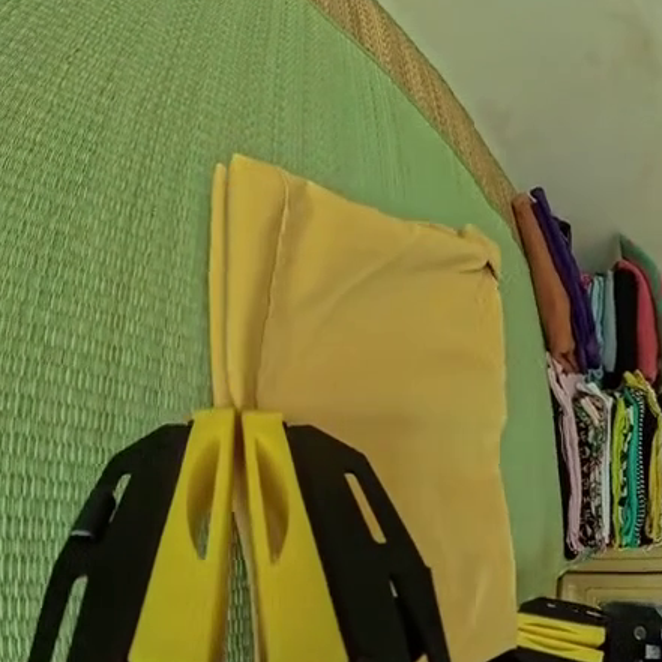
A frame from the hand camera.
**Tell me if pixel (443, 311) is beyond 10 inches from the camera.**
Yep.

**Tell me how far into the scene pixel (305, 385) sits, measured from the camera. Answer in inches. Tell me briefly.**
The z-distance from the camera to pixel (305, 385) is 11.0 inches.

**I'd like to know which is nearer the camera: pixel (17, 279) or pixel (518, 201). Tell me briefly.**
Comparing pixel (17, 279) and pixel (518, 201), the smaller distance from the camera belongs to pixel (17, 279).

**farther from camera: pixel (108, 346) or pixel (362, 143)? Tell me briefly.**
Comparing pixel (362, 143) and pixel (108, 346), the more distant object is pixel (362, 143).

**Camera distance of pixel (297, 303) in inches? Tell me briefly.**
From the lens, pixel (297, 303) is about 11.6 inches away.

